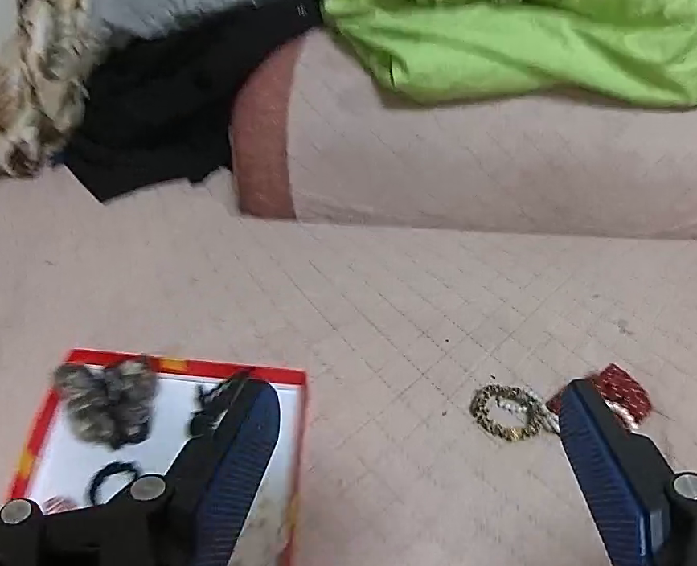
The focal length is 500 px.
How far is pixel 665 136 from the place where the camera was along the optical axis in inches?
21.38

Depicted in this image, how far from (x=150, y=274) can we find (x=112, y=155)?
0.26 meters

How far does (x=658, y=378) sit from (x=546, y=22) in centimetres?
43.8

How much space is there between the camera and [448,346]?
49.1cm

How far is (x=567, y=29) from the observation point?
19.82 inches

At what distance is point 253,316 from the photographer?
21.01 inches

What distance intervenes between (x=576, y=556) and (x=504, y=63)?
0.52 metres

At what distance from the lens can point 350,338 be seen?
505mm

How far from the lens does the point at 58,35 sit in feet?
2.06

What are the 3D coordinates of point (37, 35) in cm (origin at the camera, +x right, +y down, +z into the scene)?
(-52.8, -38.6, 62.1)

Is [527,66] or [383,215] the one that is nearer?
[527,66]

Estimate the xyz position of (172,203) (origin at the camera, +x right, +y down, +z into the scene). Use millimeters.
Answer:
(-254, -109, 673)

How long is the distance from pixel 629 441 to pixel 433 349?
412 mm

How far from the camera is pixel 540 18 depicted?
0.51 meters

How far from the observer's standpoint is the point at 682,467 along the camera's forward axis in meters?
0.36

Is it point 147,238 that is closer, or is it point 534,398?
point 534,398

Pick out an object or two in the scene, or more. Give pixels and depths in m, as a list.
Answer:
- red tray [297,445]: 0.417 m

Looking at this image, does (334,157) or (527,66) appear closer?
(527,66)
